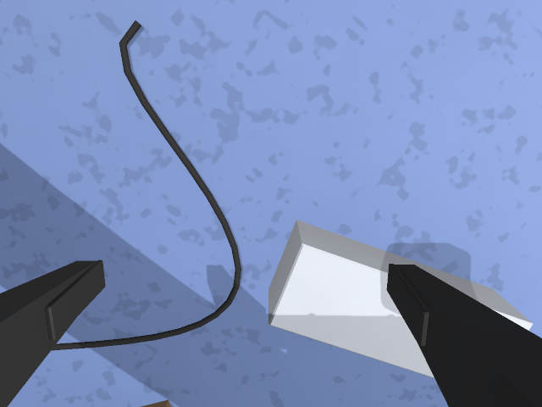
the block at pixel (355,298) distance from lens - 6.9 in.
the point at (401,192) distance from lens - 7.9 in.
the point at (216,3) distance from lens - 7.0 in.
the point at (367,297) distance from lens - 6.9 in.
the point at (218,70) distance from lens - 7.2 in.
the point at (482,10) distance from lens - 7.0 in.
